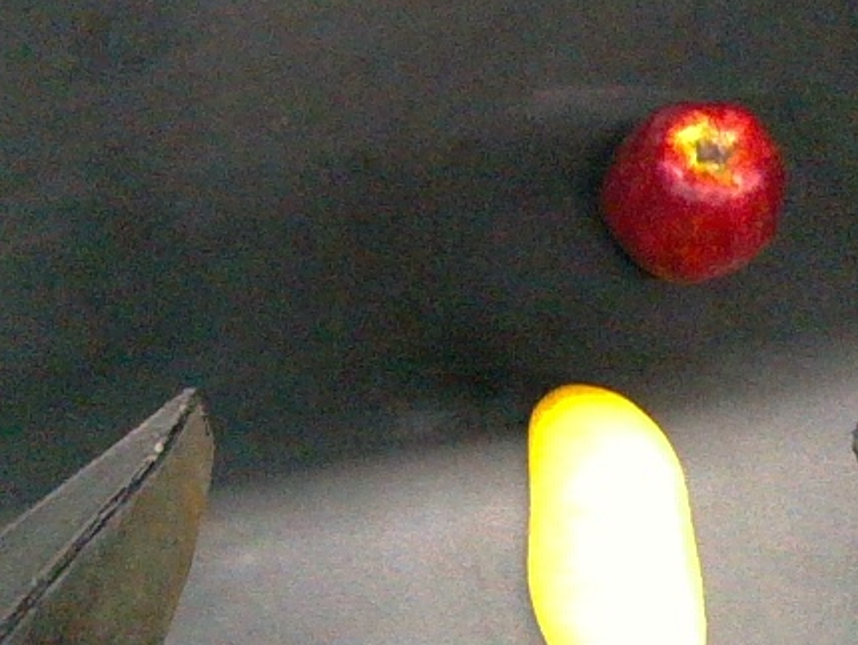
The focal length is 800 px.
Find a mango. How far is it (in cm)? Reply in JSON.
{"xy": [615, 544], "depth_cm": 27.5}
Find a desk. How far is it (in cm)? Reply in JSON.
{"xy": [310, 44], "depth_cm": 43.7}
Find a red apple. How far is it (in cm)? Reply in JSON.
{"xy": [695, 188], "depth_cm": 30.5}
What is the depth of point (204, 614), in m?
0.321
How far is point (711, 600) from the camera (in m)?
0.304
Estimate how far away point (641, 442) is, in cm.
29.4
